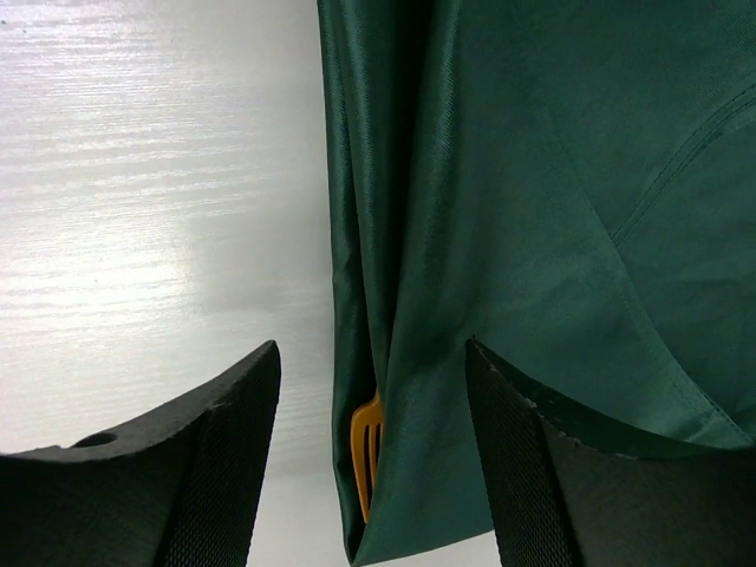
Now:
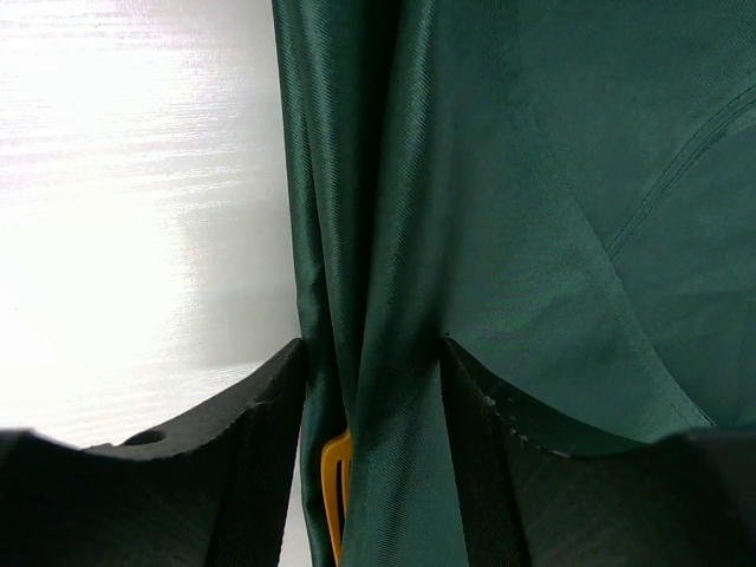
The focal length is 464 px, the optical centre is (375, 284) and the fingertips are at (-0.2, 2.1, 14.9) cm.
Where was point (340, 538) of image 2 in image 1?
[368, 498]
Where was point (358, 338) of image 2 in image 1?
[390, 311]
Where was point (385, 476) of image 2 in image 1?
[414, 441]
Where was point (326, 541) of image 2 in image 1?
[355, 497]
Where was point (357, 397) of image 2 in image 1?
[388, 365]
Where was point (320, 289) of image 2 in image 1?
[354, 268]
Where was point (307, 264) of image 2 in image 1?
[343, 244]
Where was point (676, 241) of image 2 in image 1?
[677, 231]
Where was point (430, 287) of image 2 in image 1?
[455, 267]
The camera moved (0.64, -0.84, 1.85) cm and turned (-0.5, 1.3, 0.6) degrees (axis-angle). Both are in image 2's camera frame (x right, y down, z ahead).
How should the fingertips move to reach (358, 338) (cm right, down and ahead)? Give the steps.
In image 1: (390, 311)
Lens distortion: small
With the camera's turn undone = (390, 311) rotated by (0.5, -1.3, -0.6) degrees = (380, 307)
Parallax in y = 307 - 338 = -31 px
Pixels from centre = 307 - 284 = 23 px
Depth = (focal length × move down - pixels from centre × move ahead) / parallax = (464 × (-0.84) - 23 × 1.85) / (-31) = (-389.76 - 42.55) / (-31) = -432.31 / (-31) = 13.9 cm
Right of the camera = (x - centre x) × depth / focal length = (358 - 375) × 13.9 / 464 = -0.5 cm
Down from the camera = (y - centre y) × depth / focal length = (338 - 284) × 13.9 / 464 = 1.6 cm
From the fingertips = (right, down, depth) - fingertips = (-0.5, 1.6, 13.9) - (-0.2, 2.1, 14.9) = (-0.3, -0.5, -1.0) cm
Between the fingers? yes
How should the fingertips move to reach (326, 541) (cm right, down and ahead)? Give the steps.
In image 1: (355, 497)
Lens distortion: small
With the camera's turn undone = (355, 497) rotated by (0.5, -1.3, -0.6) degrees = (347, 493)
Parallax in y = 493 - 541 = -48 px
Pixels from centre = 493 - 284 = 209 px
Depth = (focal length × move down - pixels from centre × move ahead) / parallax = (464 × (-0.84) - 209 × 1.85) / (-48) = (-389.76 - 386.65) / (-48) = -776.41 / (-48) = 16.2 cm
Right of the camera = (x - centre x) × depth / focal length = (326 - 375) × 16.2 / 464 = -1.7 cm
Down from the camera = (y - centre y) × depth / focal length = (541 - 284) × 16.2 / 464 = 9.0 cm
From the fingertips = (right, down, depth) - fingertips = (-1.7, 9.0, 16.2) - (-0.2, 2.1, 14.9) = (-1.5, 6.9, 1.3) cm
Between the fingers? no
